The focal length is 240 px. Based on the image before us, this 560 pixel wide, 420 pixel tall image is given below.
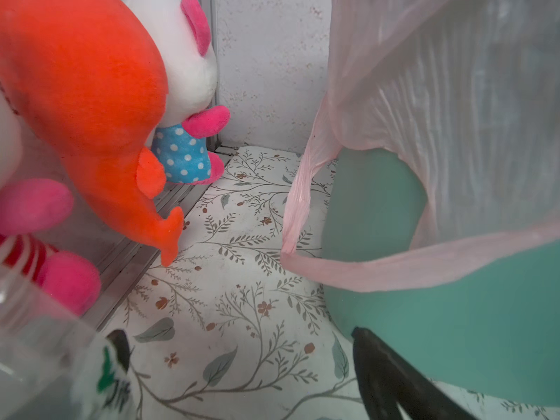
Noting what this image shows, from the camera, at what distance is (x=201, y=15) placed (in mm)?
183

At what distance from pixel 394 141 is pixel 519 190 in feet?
0.135

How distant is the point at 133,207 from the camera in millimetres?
189

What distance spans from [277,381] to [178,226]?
151 millimetres

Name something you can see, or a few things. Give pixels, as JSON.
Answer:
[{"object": "blurred clear film", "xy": [0, 345]}]

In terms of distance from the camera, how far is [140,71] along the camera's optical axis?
14.0 centimetres

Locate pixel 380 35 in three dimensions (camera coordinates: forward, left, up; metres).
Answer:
(0.090, -0.035, 0.059)

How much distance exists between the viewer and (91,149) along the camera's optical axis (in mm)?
143

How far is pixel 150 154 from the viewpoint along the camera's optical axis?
188 mm

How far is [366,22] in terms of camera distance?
0.096 metres

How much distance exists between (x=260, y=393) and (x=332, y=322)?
8.0cm

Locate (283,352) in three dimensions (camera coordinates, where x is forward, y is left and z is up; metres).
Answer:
(0.192, -0.001, -0.107)

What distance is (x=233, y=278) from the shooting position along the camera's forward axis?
0.236 m

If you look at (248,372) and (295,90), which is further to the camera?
(295,90)

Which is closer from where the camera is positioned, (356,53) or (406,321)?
(356,53)

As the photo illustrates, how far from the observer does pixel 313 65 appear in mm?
387

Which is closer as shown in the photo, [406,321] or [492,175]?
[492,175]

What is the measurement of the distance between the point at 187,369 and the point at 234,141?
1.374ft
